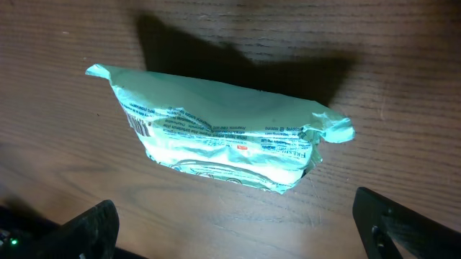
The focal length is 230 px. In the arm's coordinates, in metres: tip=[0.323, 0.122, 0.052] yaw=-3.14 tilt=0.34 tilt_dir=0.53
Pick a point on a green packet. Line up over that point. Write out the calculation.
Green packet: pixel (223, 132)
Where the gripper would land: (246, 163)
Offset right in the picture ≈ -0.011 m
Offset up in the picture ≈ 0.020 m
Picture right, in the arm's axes = (cos(yaw), sin(yaw)) = (cos(-3.14), sin(-3.14)) = (-1.000, -0.002)
Picture up, in the arm's axes = (-sin(yaw), cos(yaw)) = (0.002, -1.000)
Move = offset right * picture right + offset up * picture up = -0.011 * (-1.000, -0.002) + 0.020 * (0.002, -1.000) = (0.011, -0.020) m
New position = tip + move = (0.323, 0.122) + (0.011, -0.020) = (0.334, 0.102) m
Distance to move = sqrt(0.011^2 + (-0.020)^2) = 0.023 m
Lined up already (within 0.02 m)? 0.023 >= 0.02, so no
